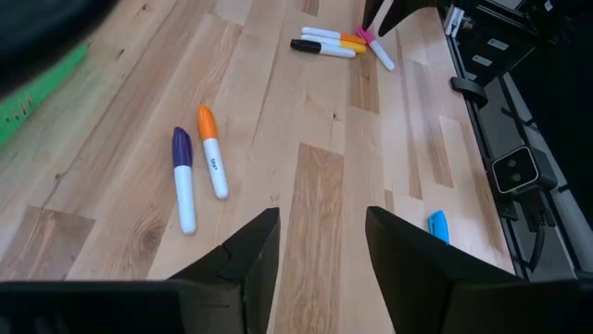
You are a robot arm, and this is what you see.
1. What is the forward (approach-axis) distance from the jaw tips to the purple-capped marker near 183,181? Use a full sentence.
The axial distance from the jaws to the purple-capped marker near 183,181 is 0.108 m.
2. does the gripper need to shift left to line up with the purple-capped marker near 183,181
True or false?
true
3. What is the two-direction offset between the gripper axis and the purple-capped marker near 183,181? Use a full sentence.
The sideways and vertical offset from the gripper's axis to the purple-capped marker near 183,181 is 0.095 m to the left and 0.028 m down.
